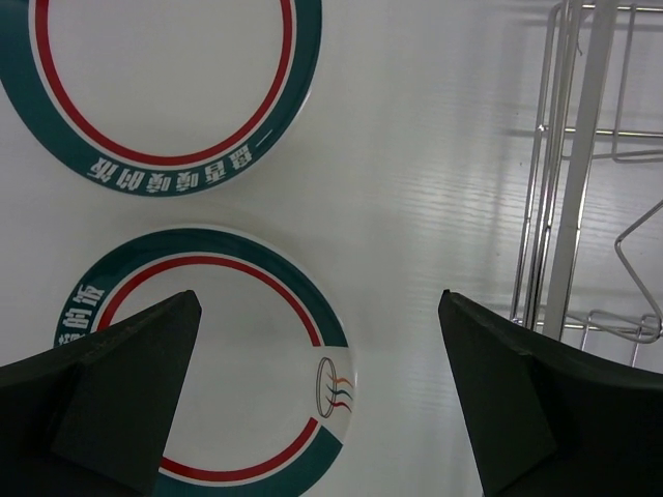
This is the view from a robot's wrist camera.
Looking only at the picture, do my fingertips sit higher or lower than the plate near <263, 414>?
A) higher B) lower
A
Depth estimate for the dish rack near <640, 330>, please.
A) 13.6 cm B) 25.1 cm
B
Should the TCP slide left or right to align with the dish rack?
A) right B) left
A
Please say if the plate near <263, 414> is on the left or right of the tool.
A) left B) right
A
